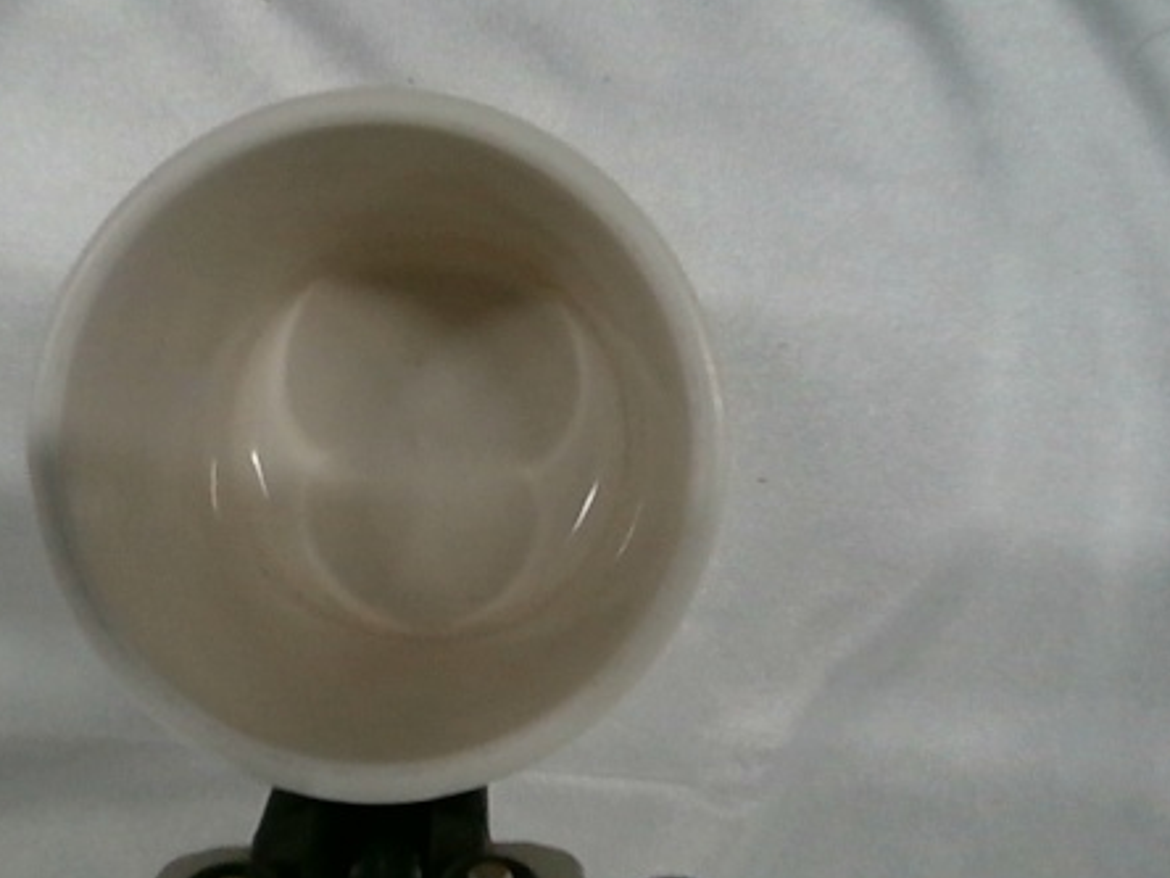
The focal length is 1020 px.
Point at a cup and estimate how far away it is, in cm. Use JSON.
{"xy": [378, 420], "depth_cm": 21.2}
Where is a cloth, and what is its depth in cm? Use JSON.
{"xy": [928, 64], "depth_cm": 23.8}
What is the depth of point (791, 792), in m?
0.24
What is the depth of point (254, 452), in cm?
20.5
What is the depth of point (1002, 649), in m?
0.23
